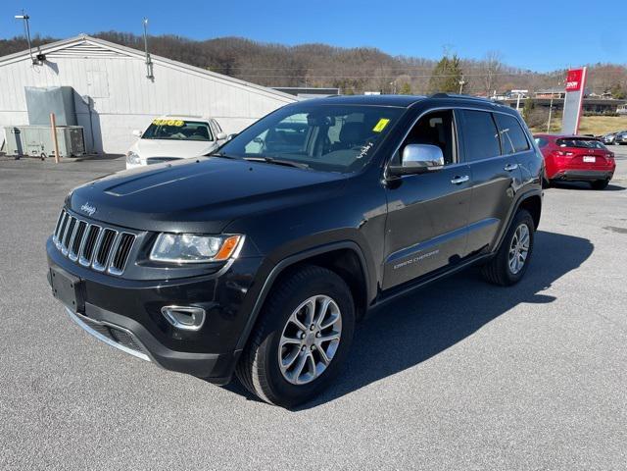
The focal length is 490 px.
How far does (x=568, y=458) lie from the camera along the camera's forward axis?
2605 millimetres

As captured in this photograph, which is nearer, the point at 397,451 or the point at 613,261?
the point at 397,451

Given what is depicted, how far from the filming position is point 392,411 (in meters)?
2.96

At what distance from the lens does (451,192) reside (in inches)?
154

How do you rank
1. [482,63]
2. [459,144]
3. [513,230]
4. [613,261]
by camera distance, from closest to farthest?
[459,144] → [513,230] → [613,261] → [482,63]

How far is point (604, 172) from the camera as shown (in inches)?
527

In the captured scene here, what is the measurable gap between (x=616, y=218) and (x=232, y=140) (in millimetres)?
8244

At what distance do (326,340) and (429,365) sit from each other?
93 centimetres

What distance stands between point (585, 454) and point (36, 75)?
23.6 m

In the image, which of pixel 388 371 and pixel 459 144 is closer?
pixel 388 371

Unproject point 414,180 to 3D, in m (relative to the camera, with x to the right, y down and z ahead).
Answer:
(0.73, -0.40, 3.55)

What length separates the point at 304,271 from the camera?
111 inches

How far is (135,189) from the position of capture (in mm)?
2906

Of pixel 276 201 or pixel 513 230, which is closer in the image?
pixel 276 201

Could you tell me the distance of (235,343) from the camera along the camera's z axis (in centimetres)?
256

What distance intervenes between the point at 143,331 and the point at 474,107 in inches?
136

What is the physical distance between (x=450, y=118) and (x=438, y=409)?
7.71 feet

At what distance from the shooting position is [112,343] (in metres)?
2.76

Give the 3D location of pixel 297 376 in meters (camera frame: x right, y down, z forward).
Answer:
(-0.10, 0.83, 2.93)

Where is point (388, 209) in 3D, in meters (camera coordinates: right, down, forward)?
(0.50, -0.17, 3.29)

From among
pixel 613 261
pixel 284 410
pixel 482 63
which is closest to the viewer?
pixel 284 410

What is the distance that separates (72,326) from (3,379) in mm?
790

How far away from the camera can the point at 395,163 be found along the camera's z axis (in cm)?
340
